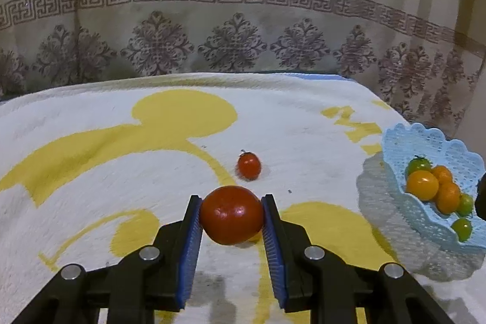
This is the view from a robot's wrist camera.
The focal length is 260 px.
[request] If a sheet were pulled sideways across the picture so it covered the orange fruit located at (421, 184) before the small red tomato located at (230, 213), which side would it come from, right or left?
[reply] right
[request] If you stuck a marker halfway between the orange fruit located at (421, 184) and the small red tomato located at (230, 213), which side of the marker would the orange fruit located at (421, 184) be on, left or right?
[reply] right
